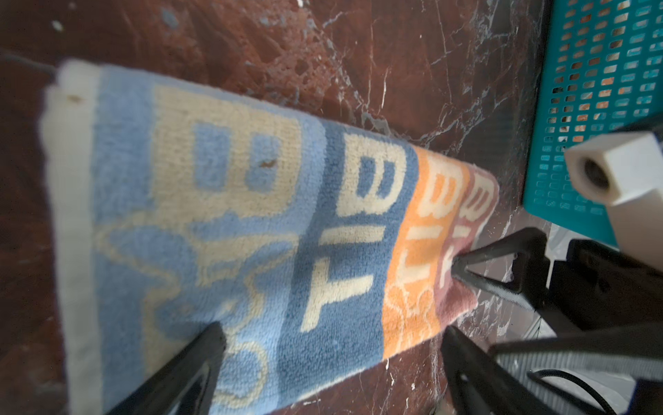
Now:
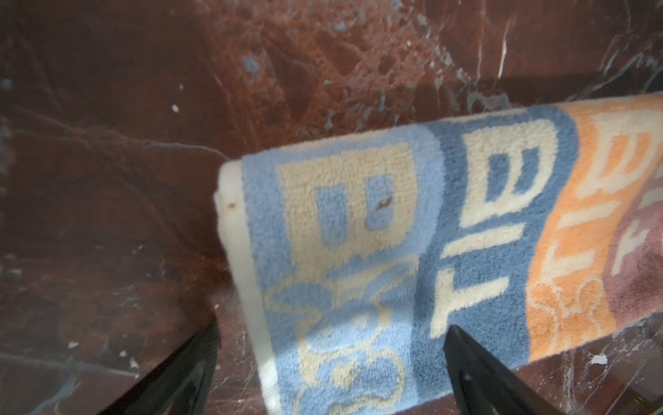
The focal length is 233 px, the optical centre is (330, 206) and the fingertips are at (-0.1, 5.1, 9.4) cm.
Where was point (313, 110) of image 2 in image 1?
[232, 84]
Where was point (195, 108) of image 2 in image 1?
[89, 36]
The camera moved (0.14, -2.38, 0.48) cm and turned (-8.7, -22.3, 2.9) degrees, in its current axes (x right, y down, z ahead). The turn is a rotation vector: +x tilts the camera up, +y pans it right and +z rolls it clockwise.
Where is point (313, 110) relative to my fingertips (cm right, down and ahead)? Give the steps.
Same point in image 1: (232, 84)
Lens distortion: small
Without the rotation = (232, 84) rotated by (8.7, 22.3, -2.9) degrees = (317, 51)
Disparity in y = 51 - 110 = -59 px
Pixels from centre = 51 - 206 = -155 px
Depth = (focal length · move down - pixels from centre · move ahead) / disparity = (233 · (-2.38) - (-155) · 0.48) / (-59) = (-554.54 - (-74.4)) / (-59) = -480.14 / (-59) = 8.1 cm
Right of the camera ≈ -0.6 cm
Down from the camera ≈ -3.1 cm
Offset = (right, down, depth) - fingertips = (-0.6, -3.1, 8.1) - (-0.1, 5.1, 9.4) = (-0.5, -8.2, -1.3) cm
Between the fingers? no
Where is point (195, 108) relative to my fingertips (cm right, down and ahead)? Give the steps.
Same point in image 1: (89, 36)
Lens distortion: small
Without the rotation = (89, 36) rotated by (8.7, 22.3, -2.9) degrees = (207, 41)
Disparity in y = 41 - 108 = -67 px
Pixels from centre = 41 - 206 = -165 px
Depth = (focal length · move down - pixels from centre · move ahead) / disparity = (233 · (-2.38) - (-165) · 0.48) / (-67) = (-554.54 - (-79.2)) / (-67) = -475.34 / (-67) = 7.1 cm
Right of the camera ≈ -4.1 cm
Down from the camera ≈ -2.8 cm
Offset = (right, down, depth) - fingertips = (-4.1, -2.8, 7.1) - (-0.1, 5.1, 9.4) = (-4.0, -7.9, -2.3) cm
Between the fingers? no
